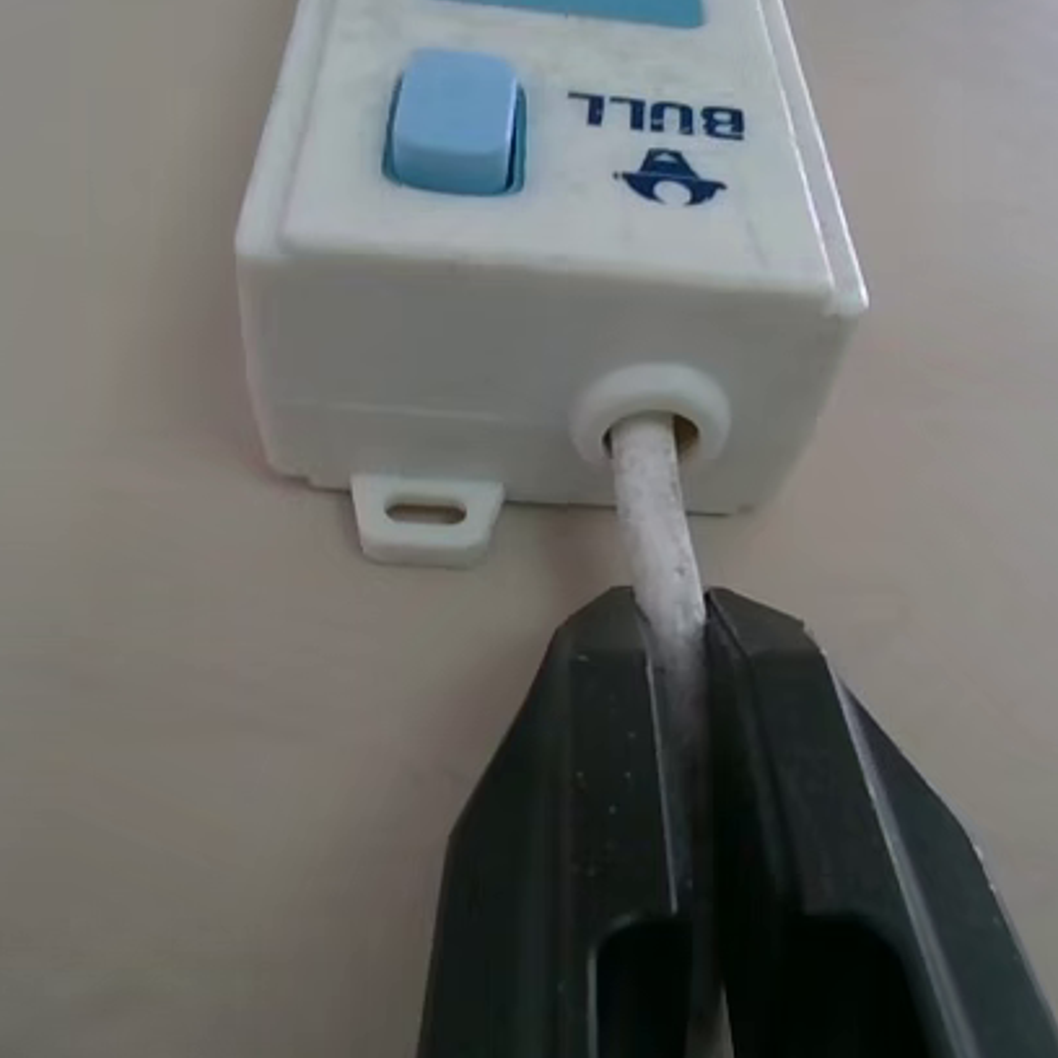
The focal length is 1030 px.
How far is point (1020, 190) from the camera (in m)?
0.159
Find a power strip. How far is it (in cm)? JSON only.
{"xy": [543, 219], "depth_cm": 9.1}
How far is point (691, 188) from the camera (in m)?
0.096
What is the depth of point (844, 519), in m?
0.119
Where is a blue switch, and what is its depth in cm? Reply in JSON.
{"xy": [455, 117], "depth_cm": 9.3}
